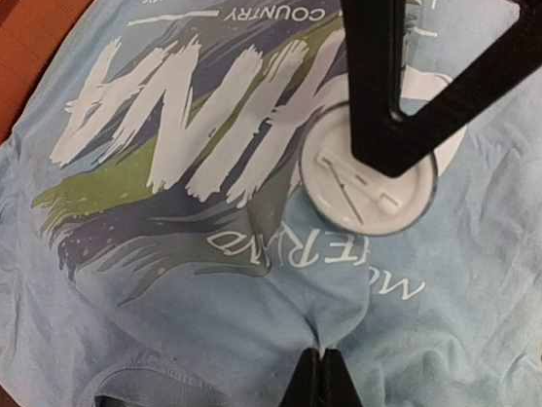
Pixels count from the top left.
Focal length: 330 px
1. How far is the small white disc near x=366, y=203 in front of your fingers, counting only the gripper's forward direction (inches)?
Roughly 0.9 inches ahead of the tips.
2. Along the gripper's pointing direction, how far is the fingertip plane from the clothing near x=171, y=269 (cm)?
The clothing near x=171, y=269 is 5.4 centimeters ahead.
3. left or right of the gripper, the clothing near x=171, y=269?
That's left.
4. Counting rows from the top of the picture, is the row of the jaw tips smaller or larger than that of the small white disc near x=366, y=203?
The row number is larger for the jaw tips.
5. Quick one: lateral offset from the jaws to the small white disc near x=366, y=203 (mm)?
13 millimeters right, more or less.
